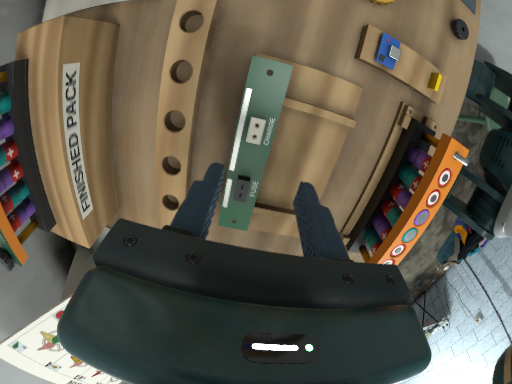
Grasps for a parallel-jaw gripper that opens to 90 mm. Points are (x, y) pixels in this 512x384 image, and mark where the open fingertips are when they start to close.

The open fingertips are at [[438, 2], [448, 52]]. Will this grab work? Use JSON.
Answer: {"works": false, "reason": "misses"}

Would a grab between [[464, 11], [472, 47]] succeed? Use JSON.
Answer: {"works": false, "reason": "misses"}

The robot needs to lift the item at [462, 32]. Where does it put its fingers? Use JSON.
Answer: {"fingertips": [[451, 10], [461, 48]]}

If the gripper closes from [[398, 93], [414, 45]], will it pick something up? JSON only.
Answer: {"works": true}

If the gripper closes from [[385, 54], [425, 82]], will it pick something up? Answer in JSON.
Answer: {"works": false, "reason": "too_narrow"}

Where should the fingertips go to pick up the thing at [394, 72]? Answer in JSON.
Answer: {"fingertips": [[398, 92], [412, 42]]}

